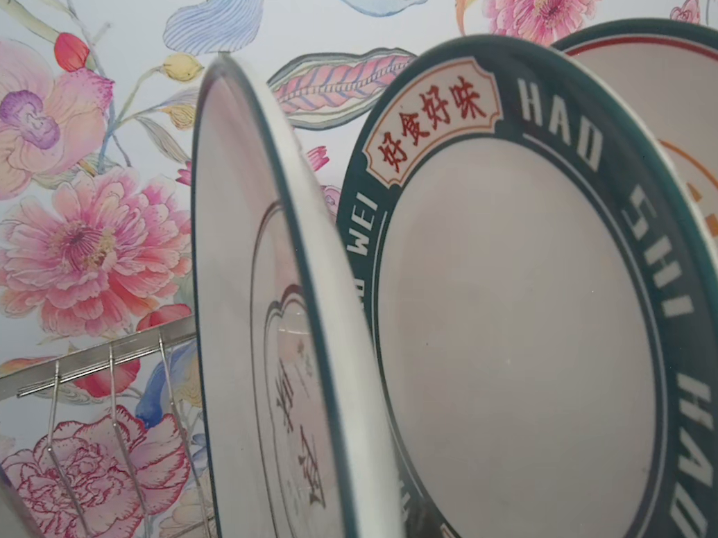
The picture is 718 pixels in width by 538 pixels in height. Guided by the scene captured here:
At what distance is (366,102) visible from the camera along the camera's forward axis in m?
0.369

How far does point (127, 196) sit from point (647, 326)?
1.053ft

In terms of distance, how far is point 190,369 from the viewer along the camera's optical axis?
1.312 feet

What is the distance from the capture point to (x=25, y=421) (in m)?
0.361

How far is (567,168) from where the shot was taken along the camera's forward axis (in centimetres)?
12.7

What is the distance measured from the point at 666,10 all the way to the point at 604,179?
470mm

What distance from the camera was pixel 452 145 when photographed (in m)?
0.172

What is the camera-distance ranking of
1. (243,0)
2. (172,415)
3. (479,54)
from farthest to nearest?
(172,415) → (243,0) → (479,54)

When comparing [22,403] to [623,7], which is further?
[623,7]

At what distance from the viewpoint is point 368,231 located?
231mm

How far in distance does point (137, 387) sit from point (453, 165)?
0.322m

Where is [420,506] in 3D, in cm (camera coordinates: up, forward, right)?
(-10.0, 21.2, 2.8)

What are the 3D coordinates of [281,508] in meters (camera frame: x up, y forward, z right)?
(-0.085, 0.182, -0.029)

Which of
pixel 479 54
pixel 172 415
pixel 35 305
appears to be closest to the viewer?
pixel 479 54

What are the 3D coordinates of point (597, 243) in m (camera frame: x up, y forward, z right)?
(0.007, 0.124, 0.066)

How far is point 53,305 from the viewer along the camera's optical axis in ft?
1.110

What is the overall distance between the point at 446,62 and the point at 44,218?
0.923 feet

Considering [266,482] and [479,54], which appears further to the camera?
[266,482]

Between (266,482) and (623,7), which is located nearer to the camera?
(266,482)

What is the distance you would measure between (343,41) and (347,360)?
0.324m

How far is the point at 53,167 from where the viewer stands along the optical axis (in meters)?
0.306

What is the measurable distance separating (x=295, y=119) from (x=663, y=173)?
0.295 metres

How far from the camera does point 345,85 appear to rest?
0.358m
